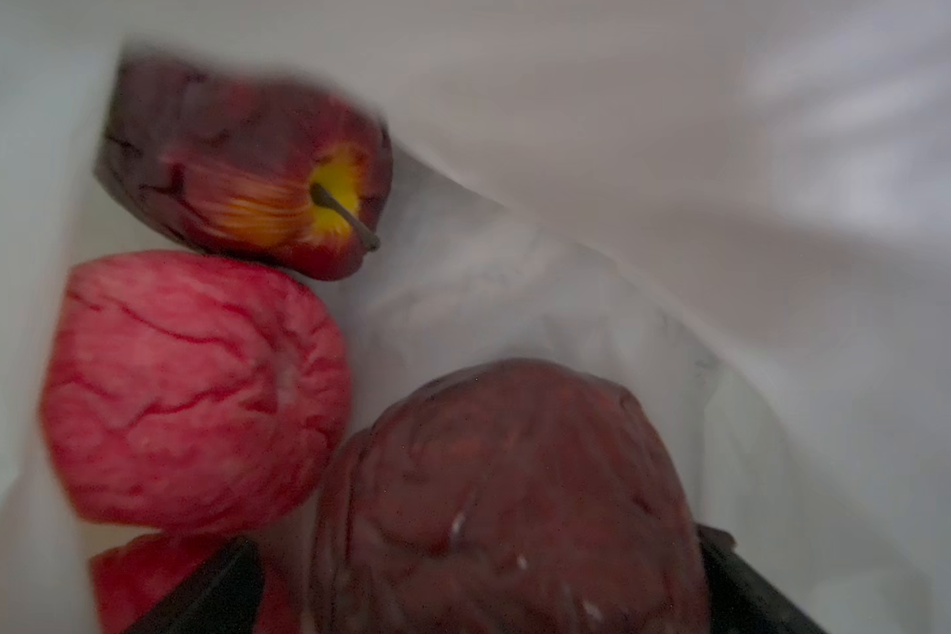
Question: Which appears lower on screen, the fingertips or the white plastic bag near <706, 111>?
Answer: the fingertips

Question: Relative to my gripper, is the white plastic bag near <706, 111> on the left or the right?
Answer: right

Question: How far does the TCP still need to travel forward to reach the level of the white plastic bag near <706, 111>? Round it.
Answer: 3 in

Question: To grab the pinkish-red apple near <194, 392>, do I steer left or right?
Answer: left

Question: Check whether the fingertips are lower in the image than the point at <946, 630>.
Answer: no

